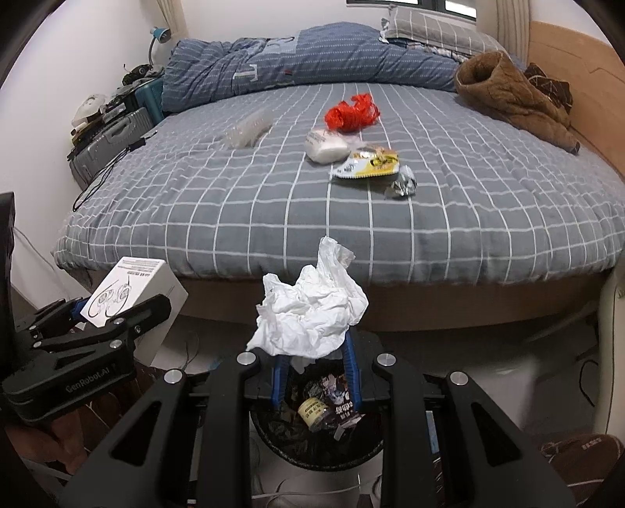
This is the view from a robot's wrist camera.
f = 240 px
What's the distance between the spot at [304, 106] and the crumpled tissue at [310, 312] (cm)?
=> Somewhere around 70.7 cm.
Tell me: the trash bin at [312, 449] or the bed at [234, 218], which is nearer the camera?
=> It looks like the bed is nearer.
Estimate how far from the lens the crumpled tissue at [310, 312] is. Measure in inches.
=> I'd estimate 3.9 in.
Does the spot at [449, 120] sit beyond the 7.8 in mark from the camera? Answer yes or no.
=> yes
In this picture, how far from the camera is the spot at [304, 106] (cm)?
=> The spot at [304, 106] sits about 62.5 cm away.
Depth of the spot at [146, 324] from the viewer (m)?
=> Maybe 0.112 m.
